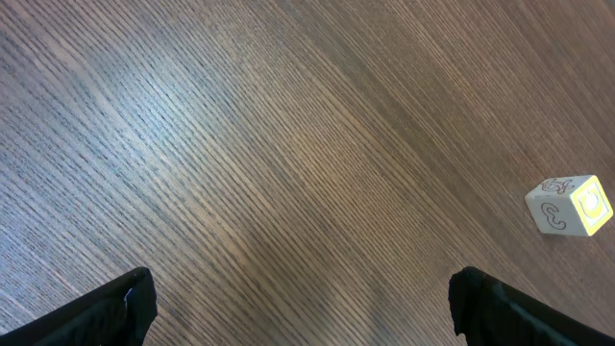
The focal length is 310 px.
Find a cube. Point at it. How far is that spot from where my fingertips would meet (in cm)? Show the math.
Where the fingertips would meet: at (305, 284), depth ≈ 9.5 cm
Cube: at (569, 206), depth ≈ 19.5 cm
Ahead = object depth − fingertip depth = 19.5 − 9.5 = 10.0 cm
Right of the fingertips ≈ 16.6 cm
Down from the fingertips ≈ -1.3 cm
Total distance = √(ahead² + right² + down²) = √(10.0² + 16.6² + (-1.3)²) = 19.4 cm
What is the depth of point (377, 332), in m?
0.18
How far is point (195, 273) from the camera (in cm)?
15.1
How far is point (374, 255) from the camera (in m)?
0.18
